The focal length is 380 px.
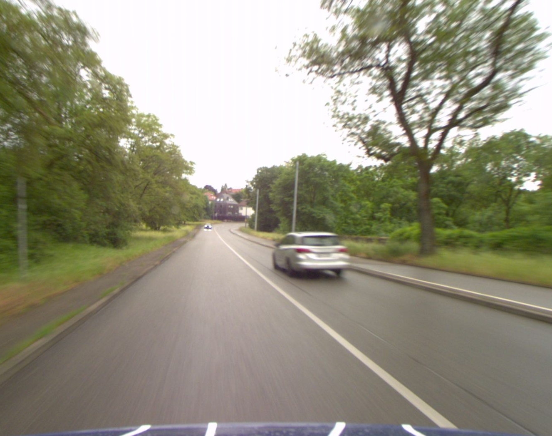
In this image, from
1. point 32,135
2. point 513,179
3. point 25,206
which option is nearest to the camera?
point 32,135

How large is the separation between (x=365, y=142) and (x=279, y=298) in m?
13.9

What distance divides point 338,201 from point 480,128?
30358 millimetres

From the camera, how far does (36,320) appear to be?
5834 millimetres

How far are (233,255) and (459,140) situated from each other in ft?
43.9

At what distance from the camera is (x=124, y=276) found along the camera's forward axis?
11.4 m

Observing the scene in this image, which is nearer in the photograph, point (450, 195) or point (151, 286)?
point (151, 286)

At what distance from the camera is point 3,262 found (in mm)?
9293

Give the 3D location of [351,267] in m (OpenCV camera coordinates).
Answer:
(1.96, 1.39, 10.88)

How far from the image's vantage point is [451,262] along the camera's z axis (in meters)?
14.9

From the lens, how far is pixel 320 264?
10.7m

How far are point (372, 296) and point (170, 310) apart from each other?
4.95 m

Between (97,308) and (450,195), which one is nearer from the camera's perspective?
(97,308)

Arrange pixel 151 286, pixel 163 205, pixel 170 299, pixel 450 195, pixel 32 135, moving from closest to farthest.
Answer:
pixel 32 135 < pixel 170 299 < pixel 151 286 < pixel 163 205 < pixel 450 195

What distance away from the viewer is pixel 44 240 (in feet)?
38.3

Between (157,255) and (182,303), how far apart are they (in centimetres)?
1282

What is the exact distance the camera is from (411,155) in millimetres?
17334

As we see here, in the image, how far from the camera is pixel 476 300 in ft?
28.8

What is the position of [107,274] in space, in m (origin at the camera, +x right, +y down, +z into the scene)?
(-5.66, 1.88, 11.78)

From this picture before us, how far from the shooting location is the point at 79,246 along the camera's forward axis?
652 inches

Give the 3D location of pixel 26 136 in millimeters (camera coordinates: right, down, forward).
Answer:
(-4459, -1457, 6143)

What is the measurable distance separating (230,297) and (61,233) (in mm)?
10895

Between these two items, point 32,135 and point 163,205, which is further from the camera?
point 163,205
